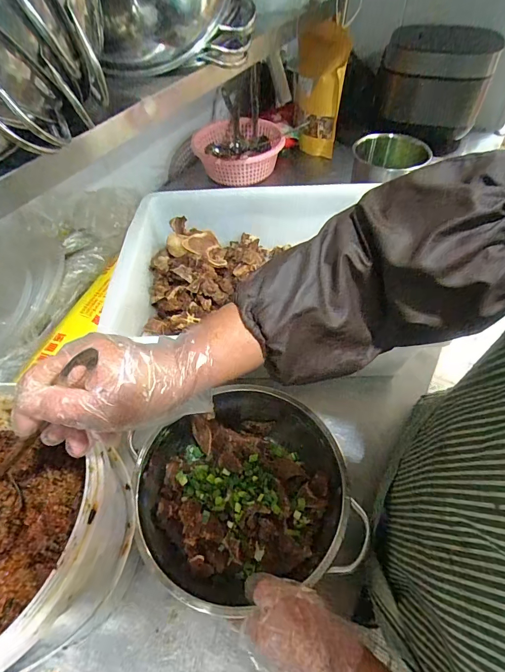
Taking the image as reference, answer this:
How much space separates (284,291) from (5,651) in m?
0.328

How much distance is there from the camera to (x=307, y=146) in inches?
44.00

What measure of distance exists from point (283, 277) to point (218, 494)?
0.317 meters

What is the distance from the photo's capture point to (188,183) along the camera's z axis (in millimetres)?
1185

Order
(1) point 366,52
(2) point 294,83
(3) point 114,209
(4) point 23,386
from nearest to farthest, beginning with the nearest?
1. (4) point 23,386
2. (3) point 114,209
3. (1) point 366,52
4. (2) point 294,83

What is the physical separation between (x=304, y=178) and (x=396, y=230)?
947mm

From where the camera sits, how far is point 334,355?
1.068ft

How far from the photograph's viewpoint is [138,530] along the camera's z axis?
41.7 cm

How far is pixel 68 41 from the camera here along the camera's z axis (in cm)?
38.6

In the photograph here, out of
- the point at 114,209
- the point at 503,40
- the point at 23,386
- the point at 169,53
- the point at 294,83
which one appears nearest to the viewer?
the point at 23,386

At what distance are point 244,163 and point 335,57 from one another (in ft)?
1.643

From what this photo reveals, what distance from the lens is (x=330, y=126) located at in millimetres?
1069

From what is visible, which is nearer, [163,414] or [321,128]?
[163,414]

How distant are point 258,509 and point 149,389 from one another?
0.264 m

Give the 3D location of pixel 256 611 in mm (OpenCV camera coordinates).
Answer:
(4, 274, 363)

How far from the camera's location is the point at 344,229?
0.299 m

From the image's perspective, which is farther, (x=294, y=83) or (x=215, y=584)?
(x=294, y=83)

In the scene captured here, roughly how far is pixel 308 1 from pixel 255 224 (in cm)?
57.8

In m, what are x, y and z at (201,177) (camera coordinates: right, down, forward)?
(-0.167, -0.521, 1.197)

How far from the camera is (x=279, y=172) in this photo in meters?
1.046

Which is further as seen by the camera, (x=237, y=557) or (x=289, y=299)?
(x=237, y=557)

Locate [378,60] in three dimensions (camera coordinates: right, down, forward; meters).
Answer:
(0.413, -0.907, 1.198)

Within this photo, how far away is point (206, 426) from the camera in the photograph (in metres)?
0.520
